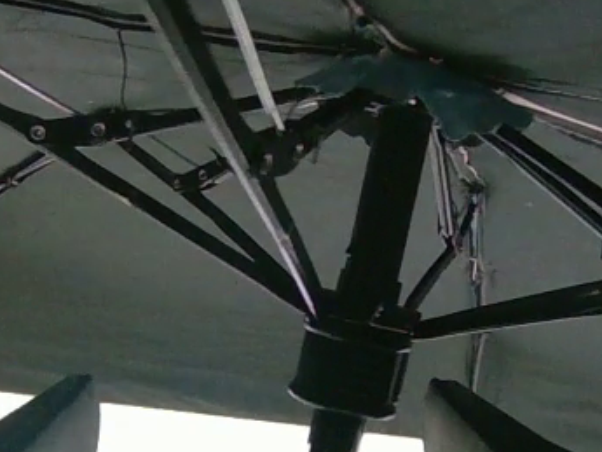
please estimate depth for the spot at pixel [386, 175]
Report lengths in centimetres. approx. 14.7 cm
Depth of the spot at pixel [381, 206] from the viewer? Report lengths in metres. approx. 0.147 m
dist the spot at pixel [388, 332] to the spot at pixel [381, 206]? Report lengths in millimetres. approx. 25 mm
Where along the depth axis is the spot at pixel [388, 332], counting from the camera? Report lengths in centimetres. approx. 14.9 cm
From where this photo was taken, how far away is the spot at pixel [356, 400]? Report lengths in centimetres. approx. 14.7 cm
